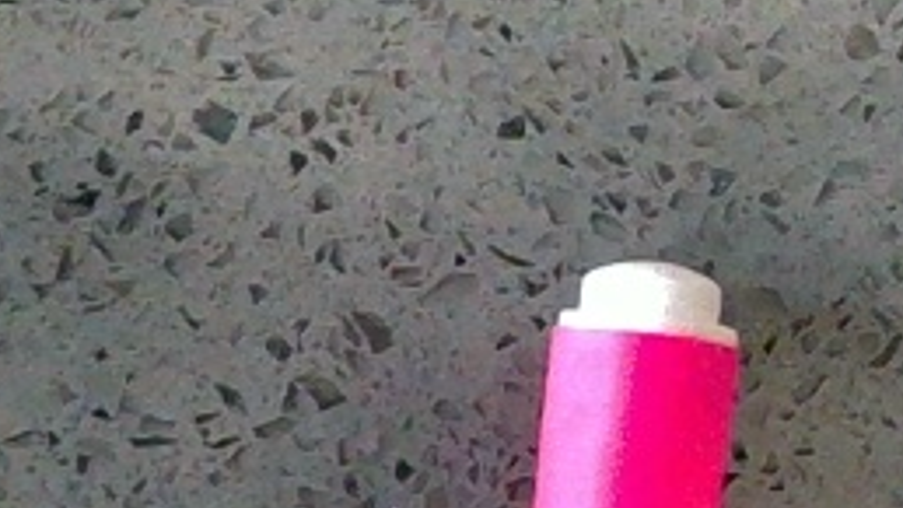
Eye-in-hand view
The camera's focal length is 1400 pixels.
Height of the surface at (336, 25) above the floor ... 0.0 centimeters
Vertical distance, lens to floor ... 12.1 centimeters
